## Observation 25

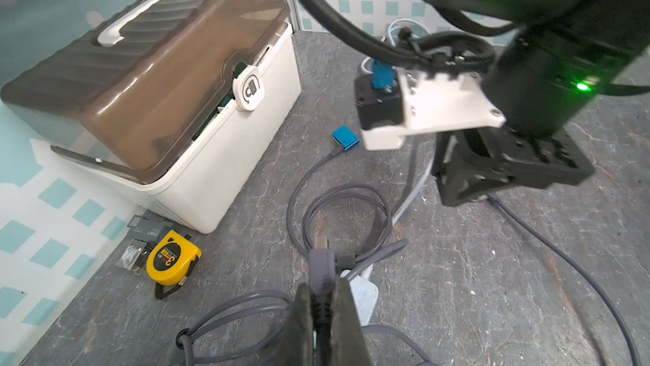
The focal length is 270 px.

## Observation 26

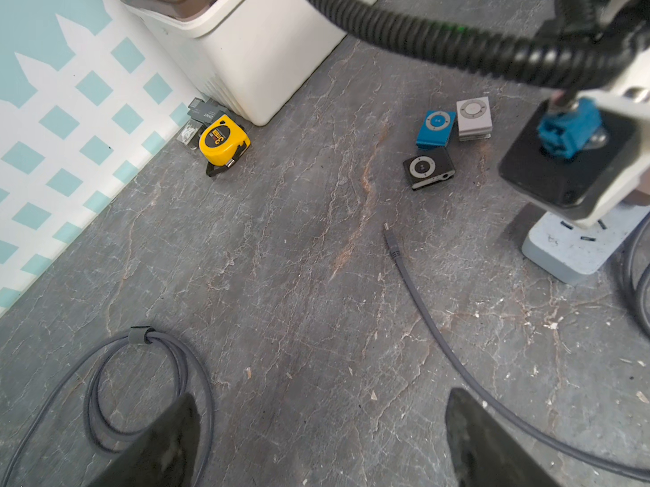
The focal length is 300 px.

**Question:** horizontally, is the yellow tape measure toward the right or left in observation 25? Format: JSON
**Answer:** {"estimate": "left"}

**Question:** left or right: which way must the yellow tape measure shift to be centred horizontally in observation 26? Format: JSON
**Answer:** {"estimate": "right"}

